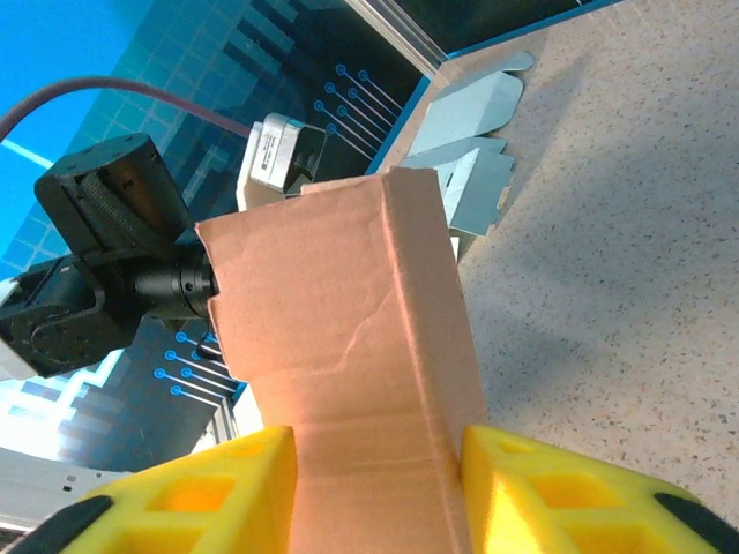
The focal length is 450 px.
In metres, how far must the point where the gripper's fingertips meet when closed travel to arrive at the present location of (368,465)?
0.005

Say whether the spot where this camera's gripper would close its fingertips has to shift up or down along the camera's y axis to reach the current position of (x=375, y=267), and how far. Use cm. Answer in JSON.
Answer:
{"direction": "up", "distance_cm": 3.7}

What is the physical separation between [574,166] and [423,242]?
37.2 cm

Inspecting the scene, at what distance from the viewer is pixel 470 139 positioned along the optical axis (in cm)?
54.7

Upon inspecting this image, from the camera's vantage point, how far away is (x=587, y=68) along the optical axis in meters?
0.465

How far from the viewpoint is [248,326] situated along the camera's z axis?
0.321ft

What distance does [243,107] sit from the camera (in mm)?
728

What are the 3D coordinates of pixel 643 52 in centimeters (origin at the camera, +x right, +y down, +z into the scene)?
(25.1, -21.1, 41.2)

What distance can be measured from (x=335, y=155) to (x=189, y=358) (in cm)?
44.0

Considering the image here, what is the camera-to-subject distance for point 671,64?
0.380m

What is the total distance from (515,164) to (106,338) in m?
0.411

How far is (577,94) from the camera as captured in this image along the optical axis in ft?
1.500

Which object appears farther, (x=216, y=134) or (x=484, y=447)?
(x=216, y=134)

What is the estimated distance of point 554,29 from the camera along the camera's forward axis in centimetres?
54.9

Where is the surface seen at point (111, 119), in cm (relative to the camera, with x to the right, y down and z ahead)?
(-38.3, -23.9, 65.9)

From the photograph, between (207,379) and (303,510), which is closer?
(303,510)

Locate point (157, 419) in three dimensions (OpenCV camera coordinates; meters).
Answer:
(-0.374, 0.241, 0.786)

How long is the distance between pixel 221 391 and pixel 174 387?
80 mm

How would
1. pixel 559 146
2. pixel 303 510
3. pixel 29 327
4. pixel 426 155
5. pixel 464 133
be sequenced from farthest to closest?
pixel 426 155 > pixel 464 133 > pixel 559 146 > pixel 29 327 > pixel 303 510

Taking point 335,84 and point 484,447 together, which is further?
point 335,84

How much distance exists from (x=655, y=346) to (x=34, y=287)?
16.34 inches

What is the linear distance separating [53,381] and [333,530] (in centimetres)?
78.8

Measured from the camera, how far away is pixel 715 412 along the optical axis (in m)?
0.242

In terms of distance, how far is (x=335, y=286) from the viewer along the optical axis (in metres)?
0.091

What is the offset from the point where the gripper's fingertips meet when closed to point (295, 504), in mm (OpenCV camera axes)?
(-18, 15, 7)

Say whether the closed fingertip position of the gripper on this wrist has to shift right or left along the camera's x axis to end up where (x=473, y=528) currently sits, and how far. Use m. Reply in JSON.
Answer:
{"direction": "right", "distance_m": 0.018}

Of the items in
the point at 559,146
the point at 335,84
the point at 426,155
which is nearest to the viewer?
the point at 559,146
